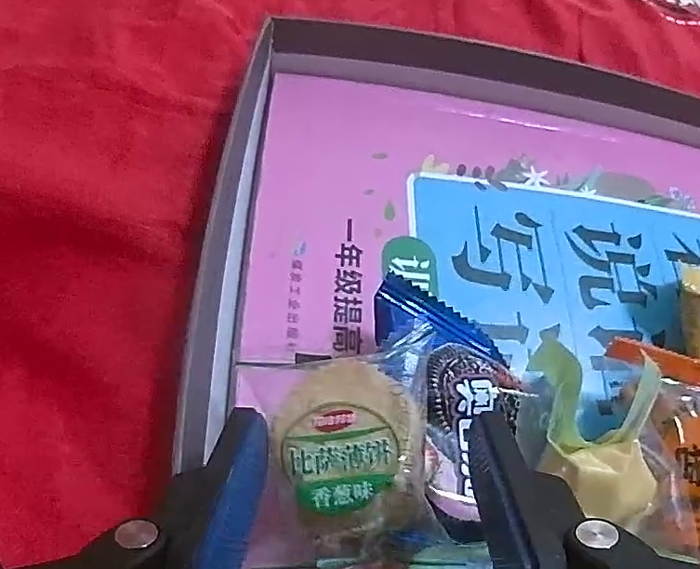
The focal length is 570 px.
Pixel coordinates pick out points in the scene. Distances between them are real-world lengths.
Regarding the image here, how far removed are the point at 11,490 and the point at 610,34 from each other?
0.351 meters

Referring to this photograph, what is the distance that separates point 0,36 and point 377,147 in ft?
0.612

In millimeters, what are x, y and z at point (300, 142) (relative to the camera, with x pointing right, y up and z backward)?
(-19, 55, -217)

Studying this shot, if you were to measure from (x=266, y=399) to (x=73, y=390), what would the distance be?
0.197ft

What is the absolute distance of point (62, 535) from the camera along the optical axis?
0.138 metres

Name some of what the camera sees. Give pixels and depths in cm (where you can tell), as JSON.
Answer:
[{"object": "green label", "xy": [349, 458], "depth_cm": 12.3}, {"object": "shallow grey box", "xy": [237, 198], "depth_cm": 18.5}, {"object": "Oreo packet", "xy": [465, 412]}]

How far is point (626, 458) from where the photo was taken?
0.125 m

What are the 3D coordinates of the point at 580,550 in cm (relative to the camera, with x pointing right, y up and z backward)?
(3.3, -3.9, -7.2)

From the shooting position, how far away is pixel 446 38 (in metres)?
0.222

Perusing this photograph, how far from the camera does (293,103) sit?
0.225 metres

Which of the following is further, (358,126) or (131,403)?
(358,126)

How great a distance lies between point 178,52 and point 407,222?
0.404 feet

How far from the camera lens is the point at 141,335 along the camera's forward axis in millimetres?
169

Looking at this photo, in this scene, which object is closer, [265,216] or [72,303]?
[72,303]

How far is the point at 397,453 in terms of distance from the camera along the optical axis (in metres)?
0.124

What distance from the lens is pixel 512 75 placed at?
0.774ft

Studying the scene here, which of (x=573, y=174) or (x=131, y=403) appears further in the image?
(x=573, y=174)

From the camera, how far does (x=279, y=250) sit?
19.4 centimetres
